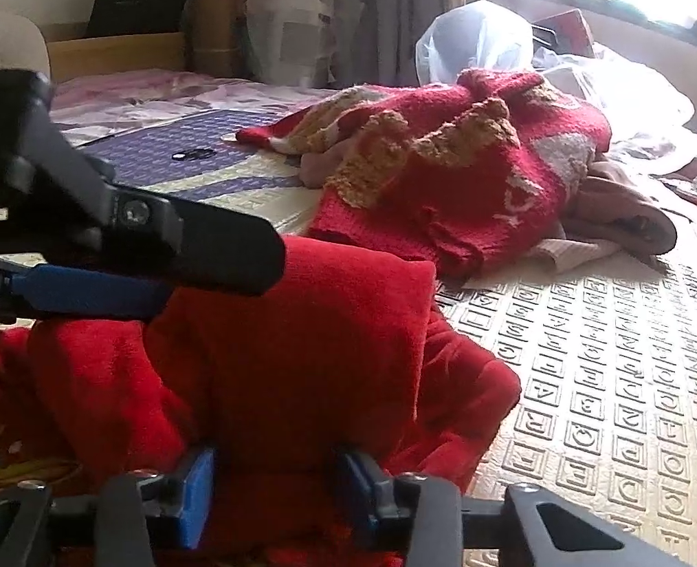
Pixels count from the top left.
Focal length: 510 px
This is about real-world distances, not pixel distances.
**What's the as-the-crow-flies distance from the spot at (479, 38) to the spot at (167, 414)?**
120.0 centimeters

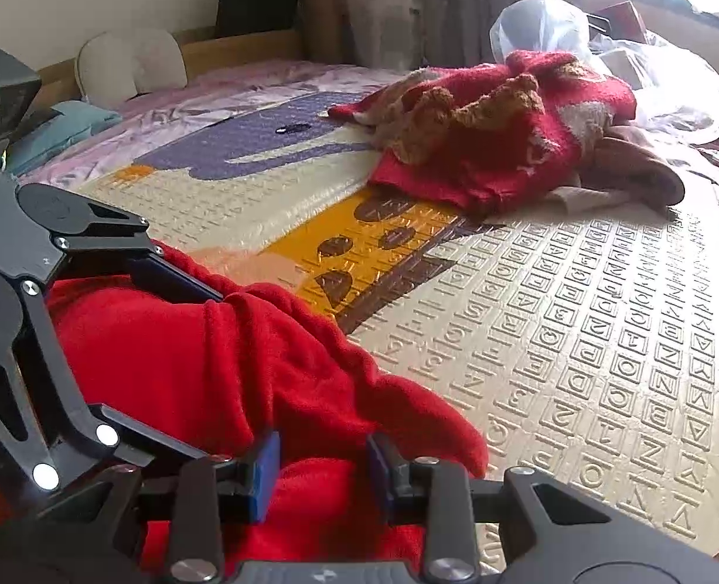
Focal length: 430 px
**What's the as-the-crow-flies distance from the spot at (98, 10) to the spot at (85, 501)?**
169.4 centimeters

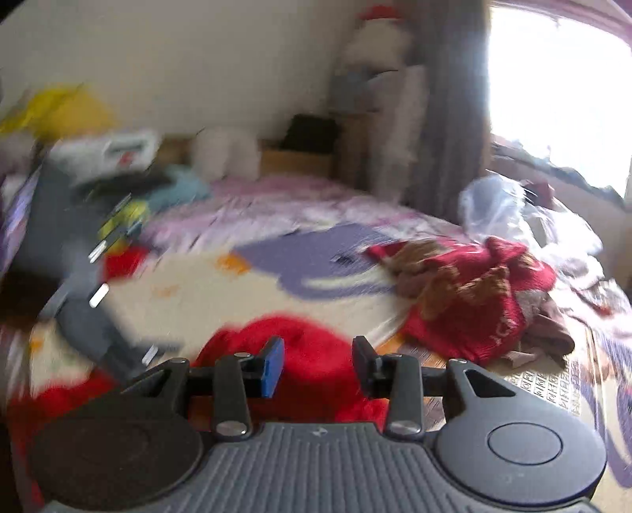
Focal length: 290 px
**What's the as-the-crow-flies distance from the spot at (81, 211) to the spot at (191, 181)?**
87.6 centimeters

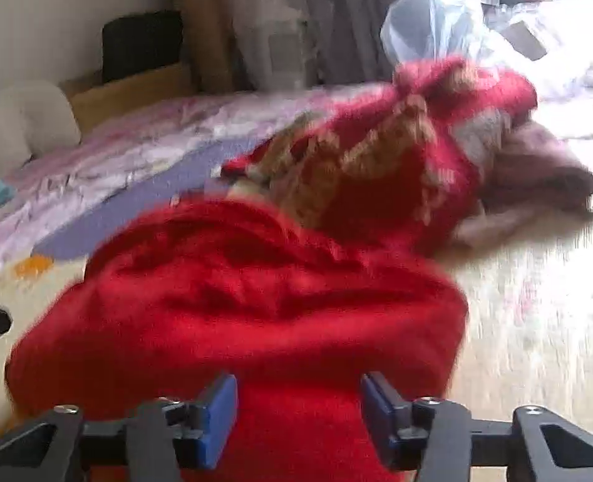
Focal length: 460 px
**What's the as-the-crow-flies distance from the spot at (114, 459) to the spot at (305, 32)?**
177.7 centimeters

